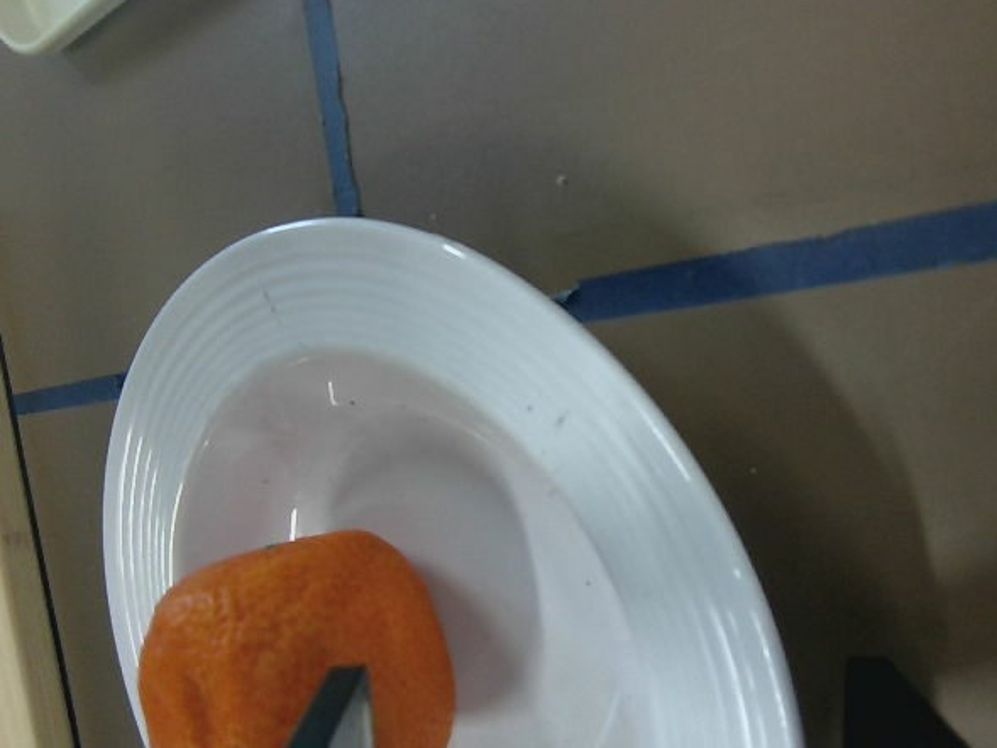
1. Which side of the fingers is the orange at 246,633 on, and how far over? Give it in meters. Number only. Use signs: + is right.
-0.076
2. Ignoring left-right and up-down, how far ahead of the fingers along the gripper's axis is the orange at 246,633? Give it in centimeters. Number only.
0.7
